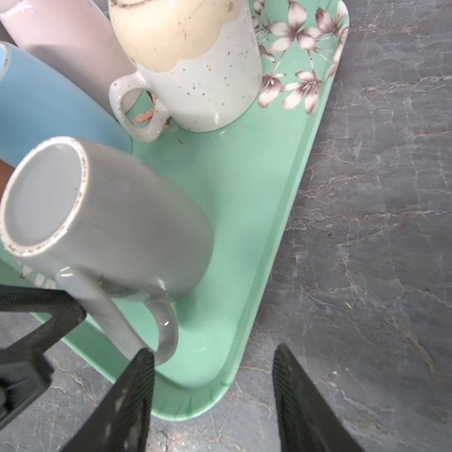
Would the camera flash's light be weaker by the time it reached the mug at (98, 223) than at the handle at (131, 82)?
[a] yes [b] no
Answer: [b]
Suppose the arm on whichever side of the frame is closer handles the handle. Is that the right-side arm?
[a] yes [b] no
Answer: [b]
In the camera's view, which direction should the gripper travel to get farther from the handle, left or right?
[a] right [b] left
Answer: [a]
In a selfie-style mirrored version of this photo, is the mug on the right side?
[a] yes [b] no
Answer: [a]
